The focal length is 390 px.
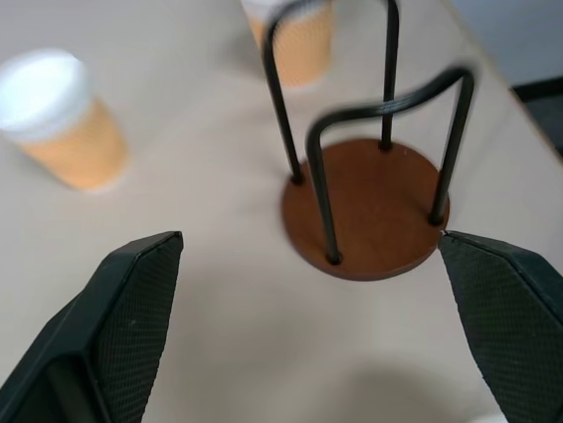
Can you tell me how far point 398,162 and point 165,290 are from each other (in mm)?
212

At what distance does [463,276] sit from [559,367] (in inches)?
1.28

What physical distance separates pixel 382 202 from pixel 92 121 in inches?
8.28

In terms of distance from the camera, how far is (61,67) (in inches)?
10.66

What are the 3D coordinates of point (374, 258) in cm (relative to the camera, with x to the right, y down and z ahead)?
(5.5, 2.8, 23.3)

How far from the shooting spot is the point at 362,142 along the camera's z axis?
0.921 ft

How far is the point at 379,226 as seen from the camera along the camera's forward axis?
24.4cm

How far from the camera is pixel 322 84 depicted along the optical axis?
1.069 ft

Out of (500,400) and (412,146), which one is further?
(412,146)

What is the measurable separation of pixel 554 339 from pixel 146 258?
73 mm

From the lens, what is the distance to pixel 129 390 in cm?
6.8

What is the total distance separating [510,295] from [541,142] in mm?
240

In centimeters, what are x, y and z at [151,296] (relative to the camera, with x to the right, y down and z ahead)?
(-2.7, 1.7, 7.9)

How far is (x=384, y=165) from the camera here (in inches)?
10.51

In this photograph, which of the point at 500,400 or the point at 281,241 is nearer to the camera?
the point at 500,400

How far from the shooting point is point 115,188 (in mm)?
309

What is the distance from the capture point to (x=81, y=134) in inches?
10.72

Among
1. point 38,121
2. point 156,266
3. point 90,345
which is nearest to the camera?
point 90,345

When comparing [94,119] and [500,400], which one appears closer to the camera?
[500,400]

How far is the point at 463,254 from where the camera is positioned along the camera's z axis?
0.094m

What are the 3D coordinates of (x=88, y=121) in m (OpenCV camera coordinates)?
(-0.137, -0.064, 0.273)

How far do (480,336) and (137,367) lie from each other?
0.234 ft

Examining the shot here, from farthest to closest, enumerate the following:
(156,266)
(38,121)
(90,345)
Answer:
(38,121) → (156,266) → (90,345)
